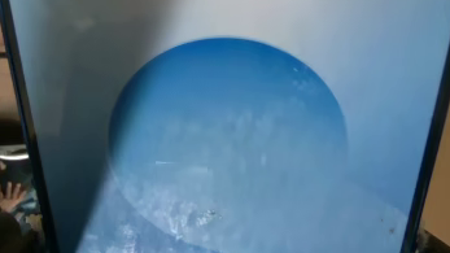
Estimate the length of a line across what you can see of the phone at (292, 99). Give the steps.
Physical span: about 7.4 cm
Opposite edges: (17, 99), (448, 99)
Apparent span = 448 - 17 = 431 px
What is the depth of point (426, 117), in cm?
7.2
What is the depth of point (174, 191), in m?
0.079
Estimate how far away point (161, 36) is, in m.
0.067
